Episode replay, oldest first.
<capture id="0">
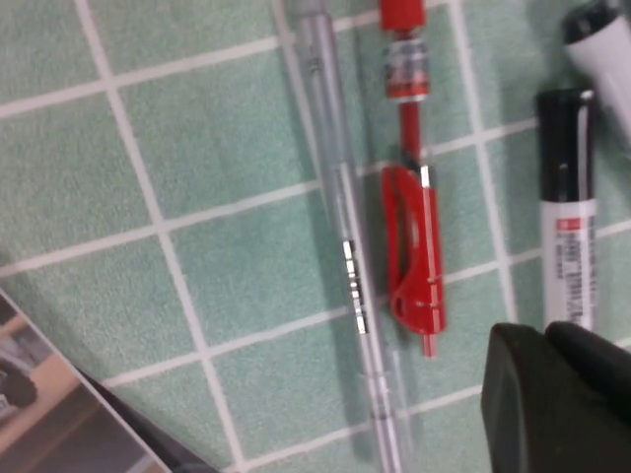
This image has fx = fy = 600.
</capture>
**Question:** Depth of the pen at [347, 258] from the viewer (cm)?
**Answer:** 17.0cm.

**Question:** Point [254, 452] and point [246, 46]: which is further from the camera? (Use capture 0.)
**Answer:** Point [254, 452].

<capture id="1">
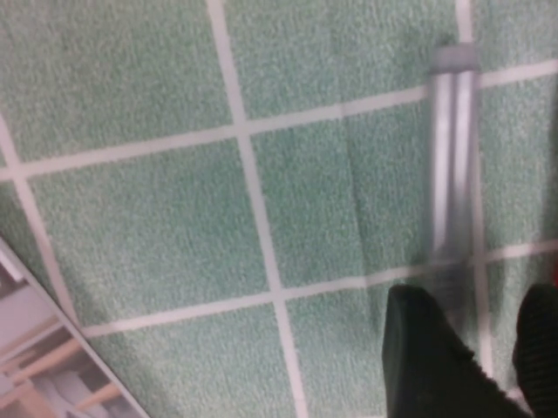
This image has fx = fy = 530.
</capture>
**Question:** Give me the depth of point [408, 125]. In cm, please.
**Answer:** 11.0cm.

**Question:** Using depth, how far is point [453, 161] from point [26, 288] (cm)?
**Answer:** 9.5cm.

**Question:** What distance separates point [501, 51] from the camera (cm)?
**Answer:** 10.6cm.

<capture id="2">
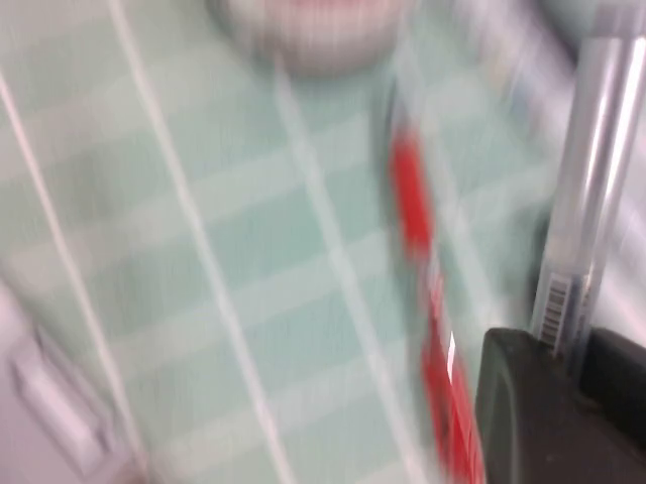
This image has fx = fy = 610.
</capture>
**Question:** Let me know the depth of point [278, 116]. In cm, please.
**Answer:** 24.3cm.

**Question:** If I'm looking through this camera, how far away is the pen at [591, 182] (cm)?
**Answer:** 10.2cm.

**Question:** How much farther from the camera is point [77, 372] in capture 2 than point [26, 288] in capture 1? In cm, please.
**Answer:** 11.9cm.

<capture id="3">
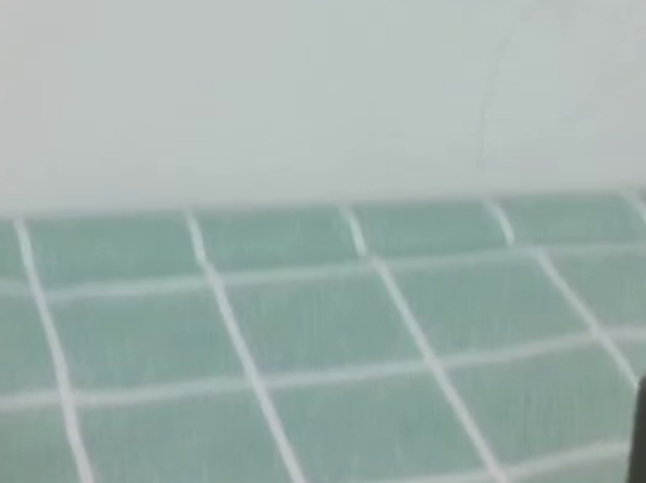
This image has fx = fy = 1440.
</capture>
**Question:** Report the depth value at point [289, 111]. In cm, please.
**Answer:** 42.4cm.

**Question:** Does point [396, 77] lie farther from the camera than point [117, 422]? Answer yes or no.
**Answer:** Yes.

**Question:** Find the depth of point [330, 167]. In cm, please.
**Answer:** 43.9cm.

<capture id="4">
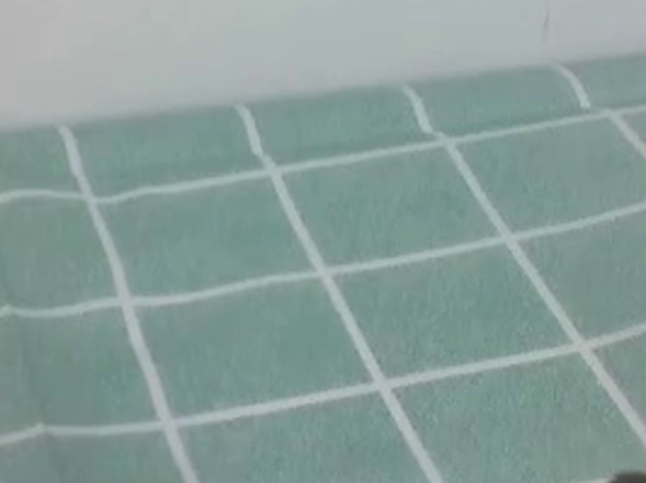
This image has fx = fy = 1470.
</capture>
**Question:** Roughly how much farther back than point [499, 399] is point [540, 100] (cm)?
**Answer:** 10.2cm.

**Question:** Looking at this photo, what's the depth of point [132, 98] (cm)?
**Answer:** 41.0cm.

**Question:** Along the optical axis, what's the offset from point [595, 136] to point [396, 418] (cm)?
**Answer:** -9.5cm.

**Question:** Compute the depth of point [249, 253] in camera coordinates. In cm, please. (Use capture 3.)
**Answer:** 41.9cm.

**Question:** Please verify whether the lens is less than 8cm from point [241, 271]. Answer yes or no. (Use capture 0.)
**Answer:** No.

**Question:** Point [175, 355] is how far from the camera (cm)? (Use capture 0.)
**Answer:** 17.0cm.

